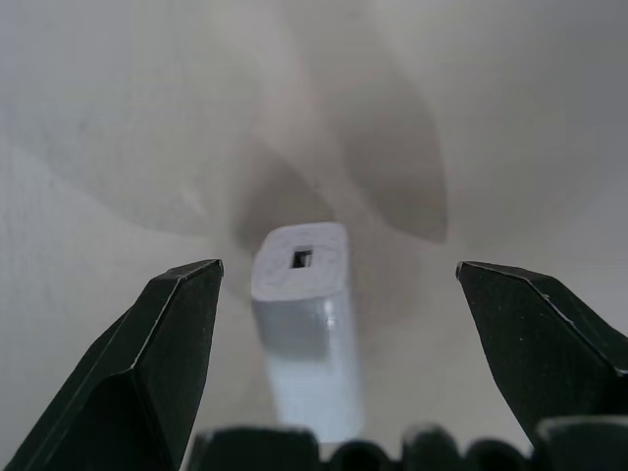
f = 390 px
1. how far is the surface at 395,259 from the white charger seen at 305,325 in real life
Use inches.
1.6 inches
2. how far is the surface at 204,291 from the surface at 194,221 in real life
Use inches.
1.2 inches
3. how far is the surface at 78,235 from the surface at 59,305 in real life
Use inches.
1.1 inches
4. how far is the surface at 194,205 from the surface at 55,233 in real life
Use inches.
1.7 inches
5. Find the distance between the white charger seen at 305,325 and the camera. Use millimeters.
90 millimeters
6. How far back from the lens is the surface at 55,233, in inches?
4.5 inches
